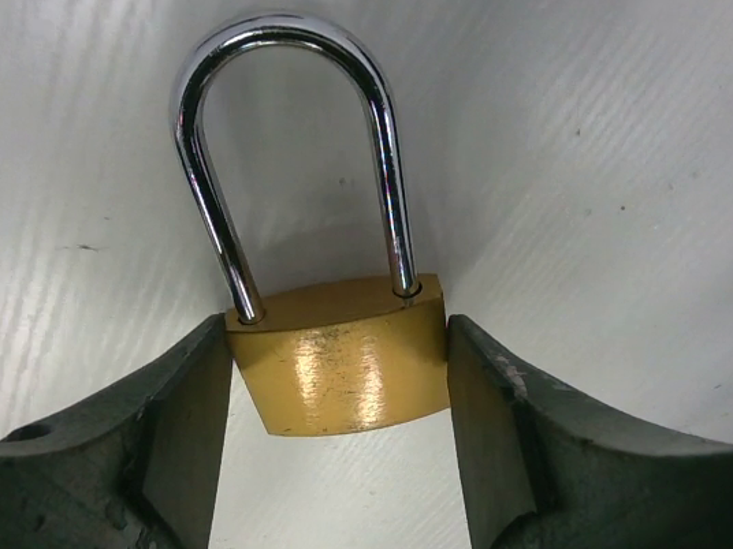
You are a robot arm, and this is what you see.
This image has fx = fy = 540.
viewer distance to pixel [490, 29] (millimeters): 112
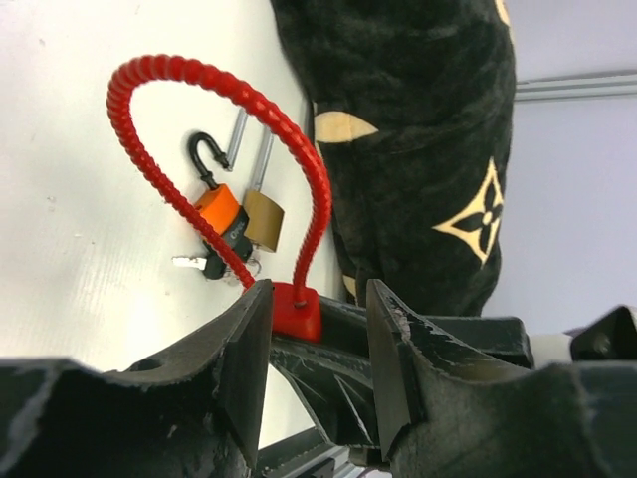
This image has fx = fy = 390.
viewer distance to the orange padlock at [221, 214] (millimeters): 305
